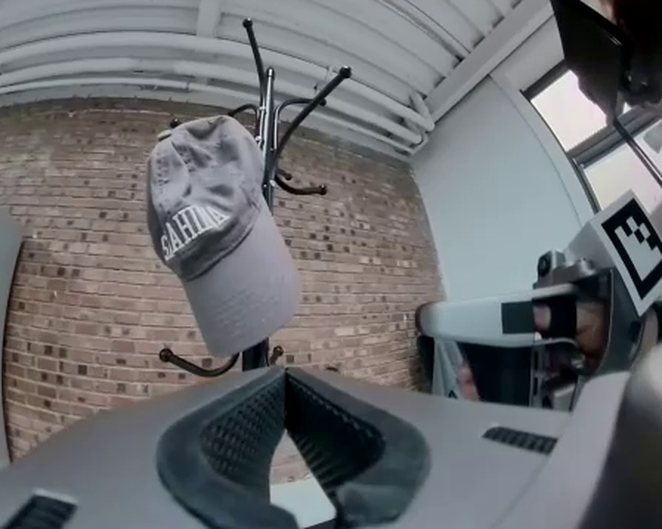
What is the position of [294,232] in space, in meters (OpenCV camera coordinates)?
(-0.194, -0.174, 1.193)

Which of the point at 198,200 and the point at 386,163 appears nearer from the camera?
the point at 198,200

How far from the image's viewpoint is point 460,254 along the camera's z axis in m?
1.702

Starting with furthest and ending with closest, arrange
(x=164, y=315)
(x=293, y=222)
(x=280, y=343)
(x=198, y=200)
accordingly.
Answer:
(x=293, y=222)
(x=280, y=343)
(x=164, y=315)
(x=198, y=200)

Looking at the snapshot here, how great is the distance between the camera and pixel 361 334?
123.8cm

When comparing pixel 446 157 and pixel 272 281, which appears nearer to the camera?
pixel 272 281

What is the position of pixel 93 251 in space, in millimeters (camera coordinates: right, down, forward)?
(-985, -55, 615)

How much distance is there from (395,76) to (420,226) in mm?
1249

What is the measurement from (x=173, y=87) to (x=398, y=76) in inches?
65.31

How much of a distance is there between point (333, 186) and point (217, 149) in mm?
1309

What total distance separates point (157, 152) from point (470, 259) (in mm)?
1916

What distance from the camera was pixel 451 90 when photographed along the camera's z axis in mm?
1471

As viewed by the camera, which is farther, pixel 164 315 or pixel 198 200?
pixel 164 315

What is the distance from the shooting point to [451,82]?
1.454 m

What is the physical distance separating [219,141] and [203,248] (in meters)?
0.135

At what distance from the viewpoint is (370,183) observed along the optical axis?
5.444ft

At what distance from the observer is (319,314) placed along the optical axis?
113.5 cm

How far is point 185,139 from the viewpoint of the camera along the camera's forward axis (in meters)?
0.184

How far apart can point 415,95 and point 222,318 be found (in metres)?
2.286

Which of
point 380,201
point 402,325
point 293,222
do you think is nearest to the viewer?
point 293,222

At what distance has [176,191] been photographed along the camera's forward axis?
6.46 inches

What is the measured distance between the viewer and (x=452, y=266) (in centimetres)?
175.2

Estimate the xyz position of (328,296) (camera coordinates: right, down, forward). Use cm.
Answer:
(-1.0, 17.0, 119.3)
